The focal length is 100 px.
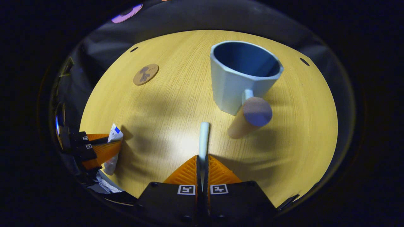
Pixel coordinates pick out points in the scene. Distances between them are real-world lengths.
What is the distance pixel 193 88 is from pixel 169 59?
151 millimetres

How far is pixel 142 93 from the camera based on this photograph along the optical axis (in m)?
0.21

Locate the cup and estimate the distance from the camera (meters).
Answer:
(240, 79), 0.073 meters

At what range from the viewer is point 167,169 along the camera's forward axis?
0.474 ft

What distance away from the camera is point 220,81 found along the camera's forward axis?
9.5 cm

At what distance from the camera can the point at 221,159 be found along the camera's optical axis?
0.14 meters

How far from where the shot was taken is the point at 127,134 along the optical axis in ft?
0.57

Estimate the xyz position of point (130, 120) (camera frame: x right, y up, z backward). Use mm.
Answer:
(-160, -11, -185)

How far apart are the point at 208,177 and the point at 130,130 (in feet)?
0.62

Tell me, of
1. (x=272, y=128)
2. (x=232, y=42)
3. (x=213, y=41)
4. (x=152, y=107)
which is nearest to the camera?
(x=232, y=42)

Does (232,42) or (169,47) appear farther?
(169,47)

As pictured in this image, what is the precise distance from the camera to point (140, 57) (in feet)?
0.92

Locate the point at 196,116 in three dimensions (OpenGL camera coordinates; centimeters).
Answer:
(-1.0, -0.1, -17.1)

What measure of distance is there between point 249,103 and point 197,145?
11.9cm

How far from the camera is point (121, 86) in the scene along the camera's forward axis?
9.11 inches

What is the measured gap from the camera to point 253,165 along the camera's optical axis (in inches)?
5.22

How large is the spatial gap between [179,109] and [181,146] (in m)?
0.07

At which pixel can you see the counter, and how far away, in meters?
[164,104], 0.187 meters
